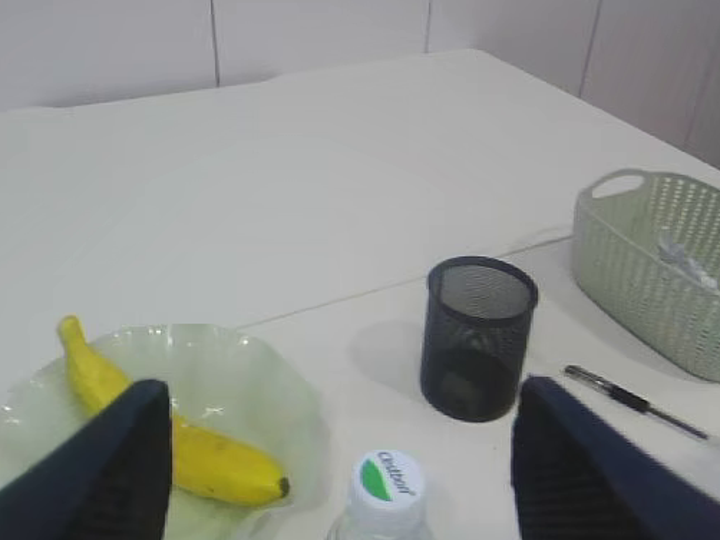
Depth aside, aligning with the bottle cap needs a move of 2.1 cm to the right and 12.5 cm down.
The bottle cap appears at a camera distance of 29.1 cm.
